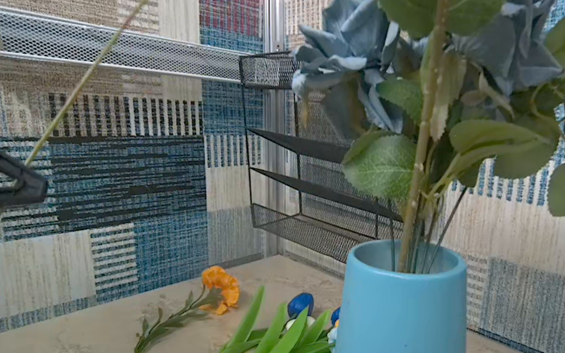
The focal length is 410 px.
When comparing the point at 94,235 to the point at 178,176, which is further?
the point at 178,176

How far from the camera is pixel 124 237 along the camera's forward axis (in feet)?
2.579

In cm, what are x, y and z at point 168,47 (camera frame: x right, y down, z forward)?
(-18.2, -19.8, 75.6)

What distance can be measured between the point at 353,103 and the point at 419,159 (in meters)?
0.064

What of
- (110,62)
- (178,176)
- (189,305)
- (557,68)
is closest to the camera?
(557,68)

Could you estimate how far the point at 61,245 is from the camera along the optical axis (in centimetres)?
72.9

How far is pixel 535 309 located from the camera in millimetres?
517

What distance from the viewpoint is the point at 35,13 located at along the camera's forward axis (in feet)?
2.111

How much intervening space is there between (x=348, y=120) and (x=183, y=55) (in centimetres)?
57.8

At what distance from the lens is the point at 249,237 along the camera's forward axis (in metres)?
0.946

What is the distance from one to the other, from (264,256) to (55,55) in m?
0.534

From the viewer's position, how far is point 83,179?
741 millimetres

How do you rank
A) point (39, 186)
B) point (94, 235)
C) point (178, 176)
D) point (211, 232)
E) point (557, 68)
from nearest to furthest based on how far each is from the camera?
point (557, 68) < point (39, 186) < point (94, 235) < point (178, 176) < point (211, 232)

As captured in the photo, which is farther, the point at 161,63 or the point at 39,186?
the point at 161,63

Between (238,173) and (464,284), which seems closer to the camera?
(464,284)

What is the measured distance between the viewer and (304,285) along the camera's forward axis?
2.445ft

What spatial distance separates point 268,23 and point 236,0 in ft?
0.253

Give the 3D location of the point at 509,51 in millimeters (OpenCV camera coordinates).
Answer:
(110, -57, 186)

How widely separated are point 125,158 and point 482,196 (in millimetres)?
605

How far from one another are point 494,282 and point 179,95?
25.02 inches

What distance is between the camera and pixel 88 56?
2.251ft

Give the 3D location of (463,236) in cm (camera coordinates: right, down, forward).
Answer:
(29.0, 8.9, 60.5)

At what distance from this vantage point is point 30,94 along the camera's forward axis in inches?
27.19
